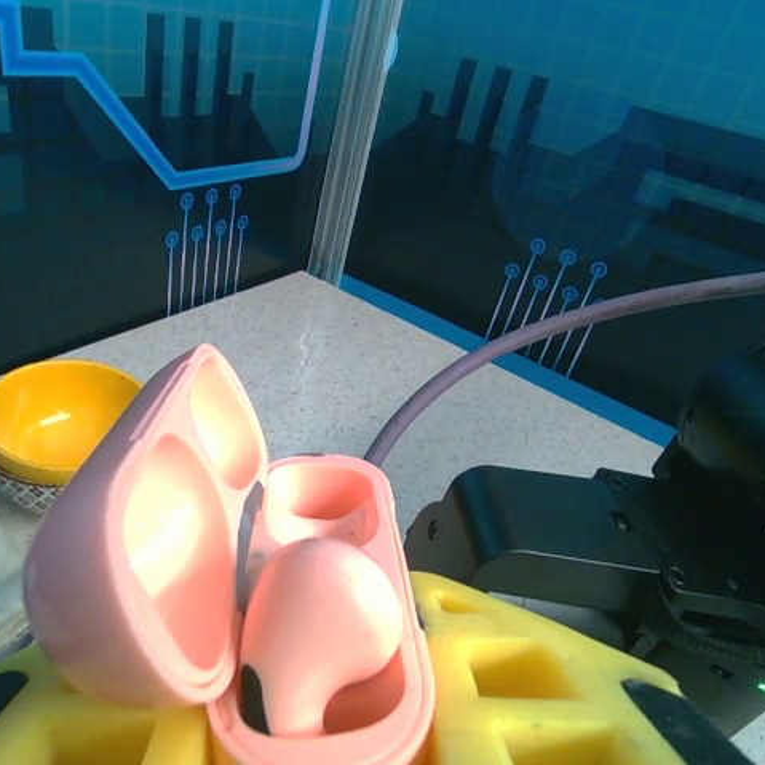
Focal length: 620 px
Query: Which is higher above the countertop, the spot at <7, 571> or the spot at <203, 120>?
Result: the spot at <203, 120>
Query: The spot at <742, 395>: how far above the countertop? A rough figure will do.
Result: about 26 cm
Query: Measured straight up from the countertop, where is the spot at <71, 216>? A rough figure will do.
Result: about 13 cm
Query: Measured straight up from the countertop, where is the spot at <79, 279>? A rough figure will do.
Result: about 7 cm
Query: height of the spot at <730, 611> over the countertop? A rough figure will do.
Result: about 22 cm
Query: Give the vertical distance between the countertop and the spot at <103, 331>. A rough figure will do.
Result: about 0 cm
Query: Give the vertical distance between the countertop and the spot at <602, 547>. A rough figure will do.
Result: about 22 cm
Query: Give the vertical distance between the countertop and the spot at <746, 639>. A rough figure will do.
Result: about 21 cm
